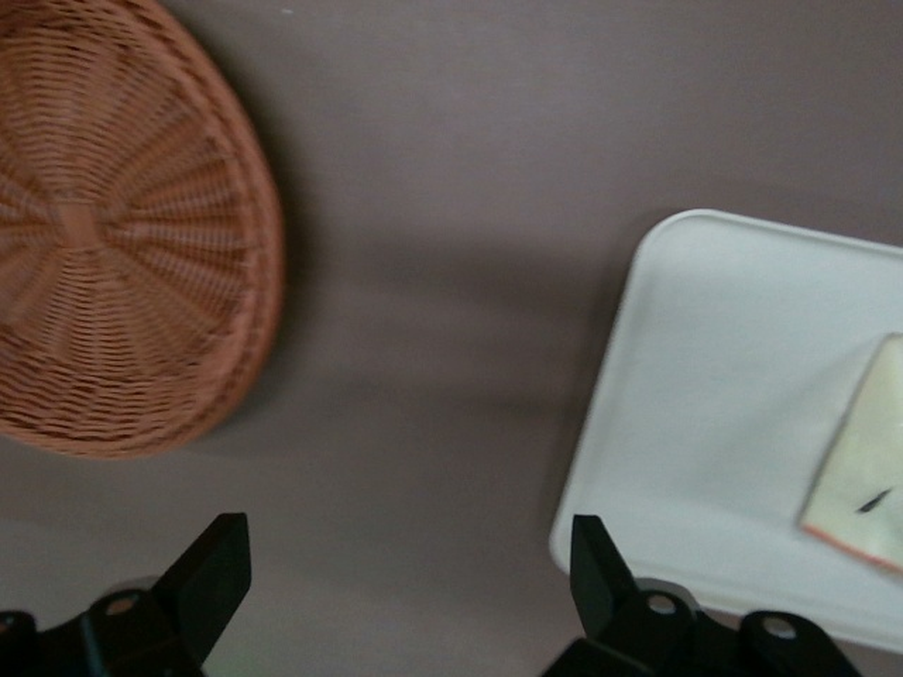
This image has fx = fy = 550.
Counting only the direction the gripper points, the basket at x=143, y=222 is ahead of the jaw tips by 19.9 cm.
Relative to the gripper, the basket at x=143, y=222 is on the left.
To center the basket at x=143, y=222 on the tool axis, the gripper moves 18.3 cm to the left and 9.9 cm up.
